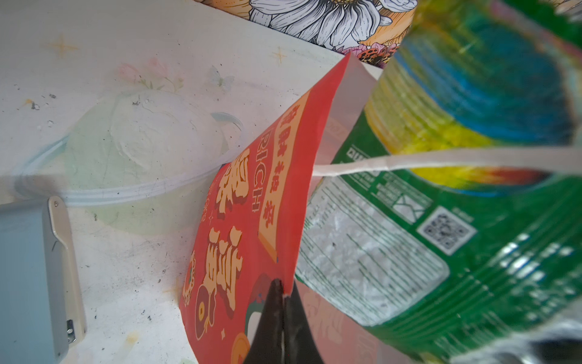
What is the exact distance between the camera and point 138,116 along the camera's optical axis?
285 mm

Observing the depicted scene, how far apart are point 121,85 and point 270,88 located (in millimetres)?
235

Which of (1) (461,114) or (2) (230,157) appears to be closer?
(1) (461,114)

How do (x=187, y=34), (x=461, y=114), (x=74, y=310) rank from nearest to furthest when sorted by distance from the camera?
(x=461, y=114) → (x=74, y=310) → (x=187, y=34)

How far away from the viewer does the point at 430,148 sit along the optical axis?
0.226 ft

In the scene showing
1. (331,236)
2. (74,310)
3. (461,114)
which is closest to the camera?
(461,114)

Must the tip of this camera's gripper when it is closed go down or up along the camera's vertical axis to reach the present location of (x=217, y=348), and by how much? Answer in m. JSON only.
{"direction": "down", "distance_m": 0.053}

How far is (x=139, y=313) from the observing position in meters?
0.26

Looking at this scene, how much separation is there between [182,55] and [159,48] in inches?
1.26

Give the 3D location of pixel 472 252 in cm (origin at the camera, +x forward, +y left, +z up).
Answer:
(6.9, -6.4, -2.4)

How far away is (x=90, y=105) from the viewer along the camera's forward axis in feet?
0.85

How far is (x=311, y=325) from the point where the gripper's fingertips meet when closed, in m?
0.12

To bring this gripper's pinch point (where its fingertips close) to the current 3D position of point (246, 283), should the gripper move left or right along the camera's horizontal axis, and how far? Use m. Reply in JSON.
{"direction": "left", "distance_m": 0.020}

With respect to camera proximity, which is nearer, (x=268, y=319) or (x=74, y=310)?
(x=268, y=319)

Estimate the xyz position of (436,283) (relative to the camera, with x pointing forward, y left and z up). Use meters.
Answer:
(0.076, -0.057, -0.037)

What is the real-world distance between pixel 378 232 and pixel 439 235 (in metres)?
0.02

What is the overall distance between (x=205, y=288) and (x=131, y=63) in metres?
0.30

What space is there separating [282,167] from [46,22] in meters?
0.37

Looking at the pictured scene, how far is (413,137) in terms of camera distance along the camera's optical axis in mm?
72

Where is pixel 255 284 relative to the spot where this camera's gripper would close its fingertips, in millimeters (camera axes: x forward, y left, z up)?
(11, 14, -2)

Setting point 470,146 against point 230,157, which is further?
point 230,157

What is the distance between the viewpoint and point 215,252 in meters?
0.17

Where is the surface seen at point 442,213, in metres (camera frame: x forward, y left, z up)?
(0.072, -0.055, -0.012)

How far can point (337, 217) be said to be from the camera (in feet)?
0.31

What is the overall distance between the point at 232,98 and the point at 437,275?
36.0 centimetres

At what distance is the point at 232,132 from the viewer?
351 millimetres

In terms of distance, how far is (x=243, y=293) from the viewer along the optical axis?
0.12 meters
